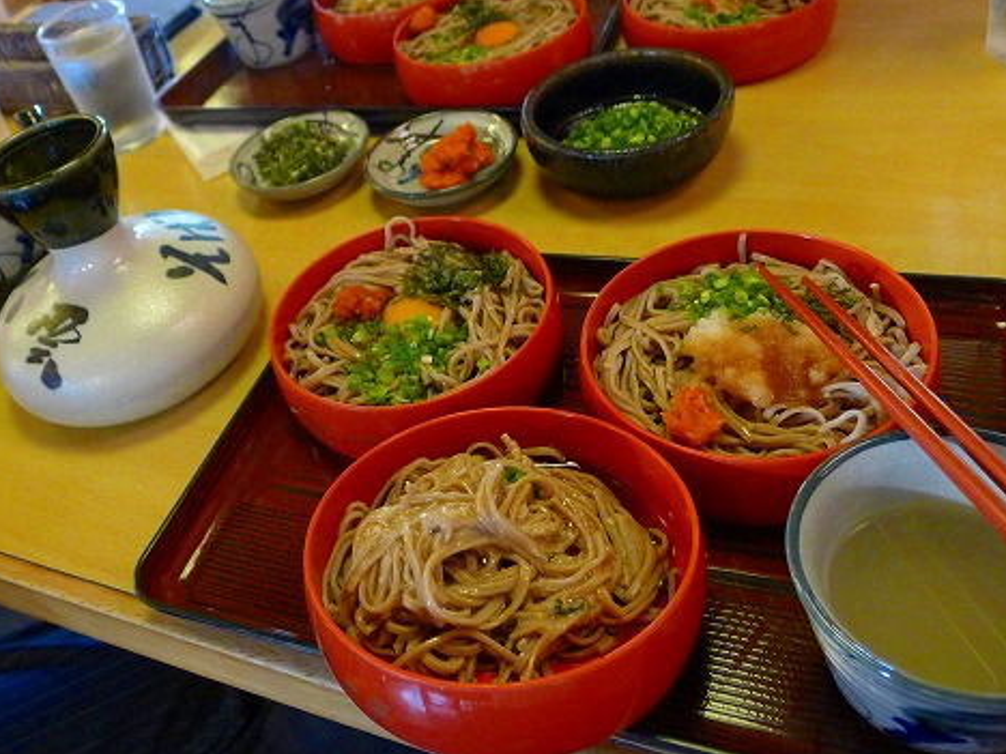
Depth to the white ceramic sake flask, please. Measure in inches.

About 19.9in

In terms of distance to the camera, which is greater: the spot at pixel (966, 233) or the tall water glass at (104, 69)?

The tall water glass at (104, 69)

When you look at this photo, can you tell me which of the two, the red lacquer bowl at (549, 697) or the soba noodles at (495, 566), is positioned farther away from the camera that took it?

The soba noodles

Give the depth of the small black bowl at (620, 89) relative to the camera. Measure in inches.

About 23.3in

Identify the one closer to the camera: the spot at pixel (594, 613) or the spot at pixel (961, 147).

The spot at pixel (594, 613)

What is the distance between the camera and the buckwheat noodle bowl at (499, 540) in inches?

About 15.1in

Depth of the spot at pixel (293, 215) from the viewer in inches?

About 24.7in

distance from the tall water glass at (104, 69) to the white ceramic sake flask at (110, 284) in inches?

About 9.5in

